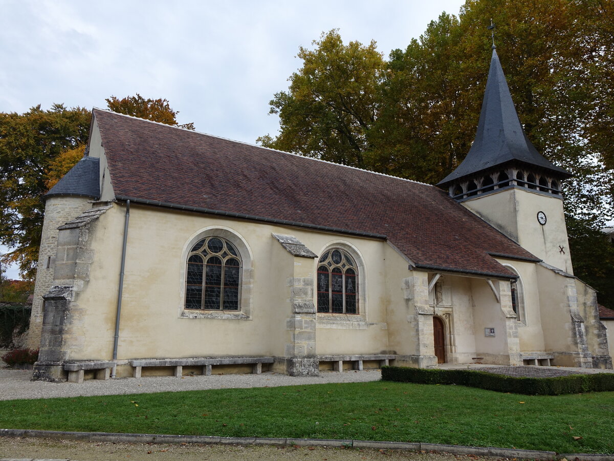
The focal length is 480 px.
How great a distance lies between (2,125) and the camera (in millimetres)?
26281

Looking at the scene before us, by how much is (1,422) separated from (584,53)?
27.7 metres

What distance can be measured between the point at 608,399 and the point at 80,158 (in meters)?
23.6

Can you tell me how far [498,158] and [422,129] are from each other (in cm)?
724

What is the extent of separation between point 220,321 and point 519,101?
853 inches

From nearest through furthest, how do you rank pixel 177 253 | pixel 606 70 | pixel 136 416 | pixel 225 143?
pixel 136 416, pixel 177 253, pixel 225 143, pixel 606 70

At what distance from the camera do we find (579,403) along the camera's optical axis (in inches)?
344

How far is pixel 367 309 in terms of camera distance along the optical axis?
15977mm

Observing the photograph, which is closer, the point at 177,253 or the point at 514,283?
the point at 177,253

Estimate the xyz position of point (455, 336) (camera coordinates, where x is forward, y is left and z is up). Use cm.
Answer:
(1753, -546, -391)

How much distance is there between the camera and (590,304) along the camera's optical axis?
814 inches

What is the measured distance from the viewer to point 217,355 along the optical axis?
42.4 feet

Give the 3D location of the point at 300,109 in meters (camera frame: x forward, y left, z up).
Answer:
(30.50, 0.41, 7.75)

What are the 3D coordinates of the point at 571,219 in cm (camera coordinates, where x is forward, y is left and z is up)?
(2616, -1452, 60)

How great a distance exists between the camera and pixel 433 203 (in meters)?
22.1

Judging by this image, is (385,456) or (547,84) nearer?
(385,456)

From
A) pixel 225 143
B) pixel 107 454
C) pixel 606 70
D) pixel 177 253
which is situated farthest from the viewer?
pixel 606 70

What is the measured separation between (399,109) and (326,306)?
1733 cm

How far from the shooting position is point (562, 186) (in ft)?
87.6

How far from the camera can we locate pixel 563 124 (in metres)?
25.2

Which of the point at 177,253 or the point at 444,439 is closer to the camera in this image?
the point at 444,439

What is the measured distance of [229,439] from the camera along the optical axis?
5.64 meters

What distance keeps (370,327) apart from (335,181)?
6628 mm
